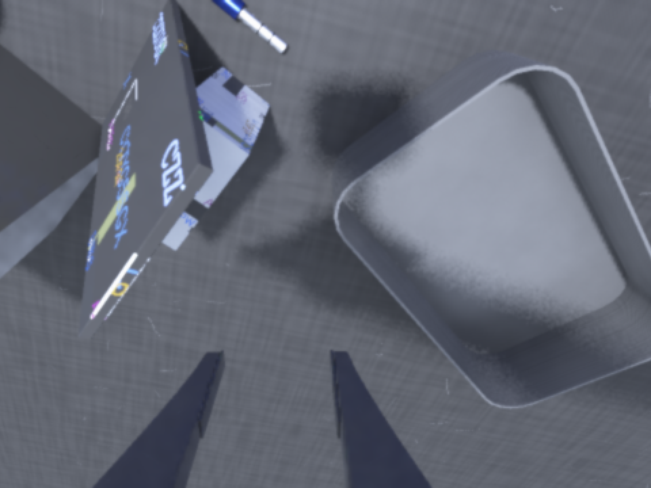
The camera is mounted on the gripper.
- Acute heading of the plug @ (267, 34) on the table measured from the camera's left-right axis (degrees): 39
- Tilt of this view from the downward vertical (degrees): 32
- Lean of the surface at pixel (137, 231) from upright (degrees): 23
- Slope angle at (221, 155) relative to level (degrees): 0
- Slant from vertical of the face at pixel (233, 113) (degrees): 0
